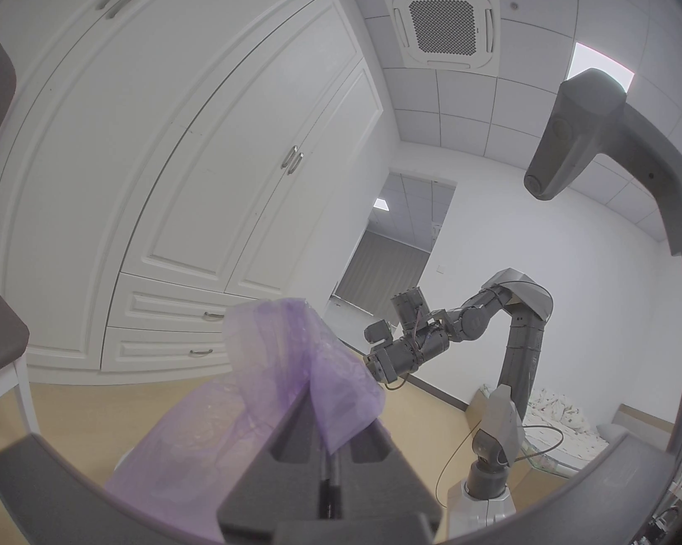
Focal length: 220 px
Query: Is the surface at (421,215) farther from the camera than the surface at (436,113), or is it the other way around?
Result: surface at (421,215)
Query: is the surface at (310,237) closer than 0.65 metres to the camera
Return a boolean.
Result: False
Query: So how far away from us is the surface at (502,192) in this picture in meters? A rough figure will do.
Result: 2.2
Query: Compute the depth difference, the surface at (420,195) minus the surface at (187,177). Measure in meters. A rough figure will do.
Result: 3.6
